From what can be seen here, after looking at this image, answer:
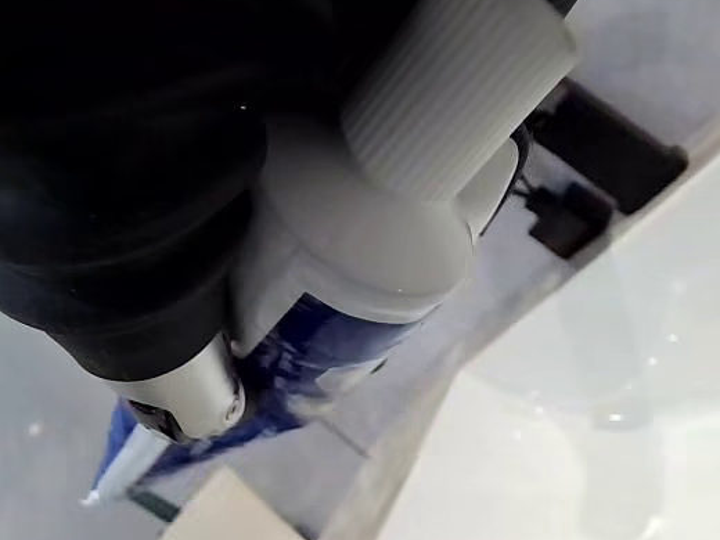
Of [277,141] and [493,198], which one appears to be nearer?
[277,141]

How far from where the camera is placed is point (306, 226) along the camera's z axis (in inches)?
2.78

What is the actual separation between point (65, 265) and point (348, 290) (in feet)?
0.147

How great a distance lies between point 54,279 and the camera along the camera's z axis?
0.063m

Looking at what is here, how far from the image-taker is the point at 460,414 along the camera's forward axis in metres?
0.410

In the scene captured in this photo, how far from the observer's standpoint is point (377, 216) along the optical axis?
0.072m

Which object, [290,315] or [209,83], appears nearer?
[209,83]

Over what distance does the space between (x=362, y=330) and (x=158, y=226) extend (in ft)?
0.139

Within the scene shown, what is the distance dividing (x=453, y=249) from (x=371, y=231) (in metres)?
0.018

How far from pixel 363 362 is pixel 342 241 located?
3.2cm

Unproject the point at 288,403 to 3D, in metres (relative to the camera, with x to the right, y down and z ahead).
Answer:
(-0.018, 0.035, 0.108)

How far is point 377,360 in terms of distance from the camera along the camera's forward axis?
0.095m

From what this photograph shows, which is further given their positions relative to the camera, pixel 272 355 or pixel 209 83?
pixel 272 355

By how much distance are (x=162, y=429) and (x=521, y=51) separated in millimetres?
107

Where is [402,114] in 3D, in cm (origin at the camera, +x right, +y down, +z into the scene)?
(0.6, -2.3, 6.2)

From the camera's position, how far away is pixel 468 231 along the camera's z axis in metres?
0.085

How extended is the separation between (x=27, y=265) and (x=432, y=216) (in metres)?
0.064

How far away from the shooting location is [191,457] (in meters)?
0.137

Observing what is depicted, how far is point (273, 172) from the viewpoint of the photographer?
0.069 metres

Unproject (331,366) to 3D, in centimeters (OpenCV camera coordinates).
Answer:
(-0.6, 2.1, 9.2)

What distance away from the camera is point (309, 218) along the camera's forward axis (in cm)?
7.0
